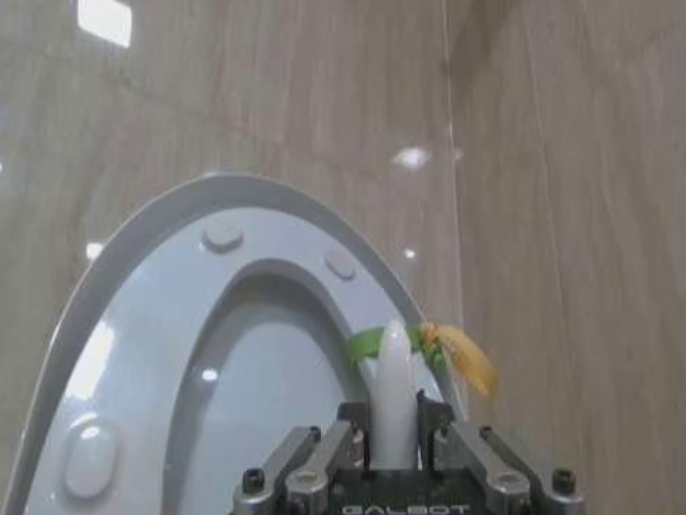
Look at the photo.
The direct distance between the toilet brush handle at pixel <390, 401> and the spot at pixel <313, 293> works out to 339 mm.
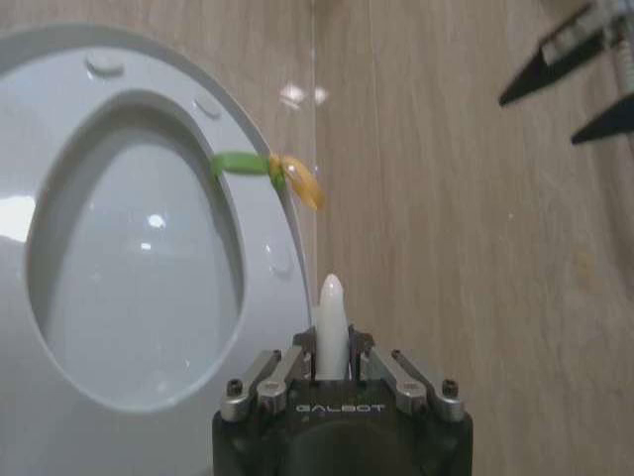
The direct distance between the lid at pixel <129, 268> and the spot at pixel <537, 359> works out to 565 mm.
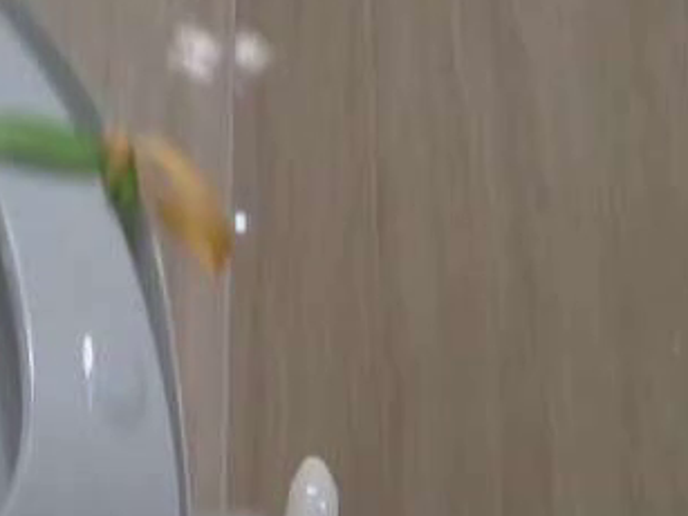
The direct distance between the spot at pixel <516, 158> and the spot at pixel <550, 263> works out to 85 mm.
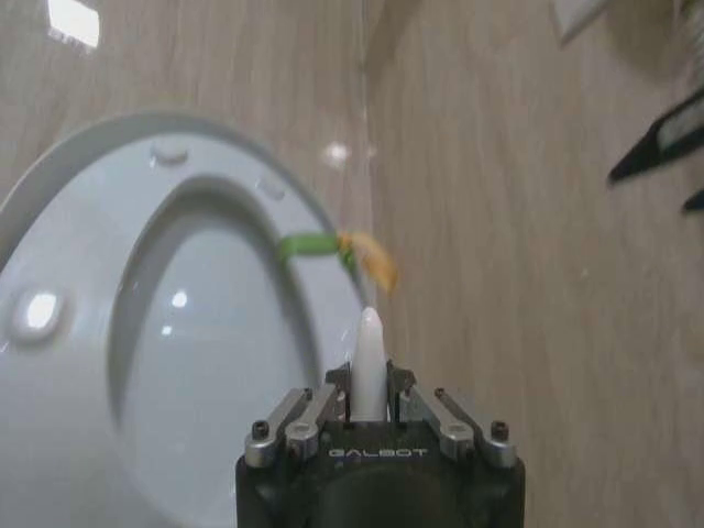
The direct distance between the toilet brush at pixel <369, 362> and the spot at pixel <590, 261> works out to 500 mm.
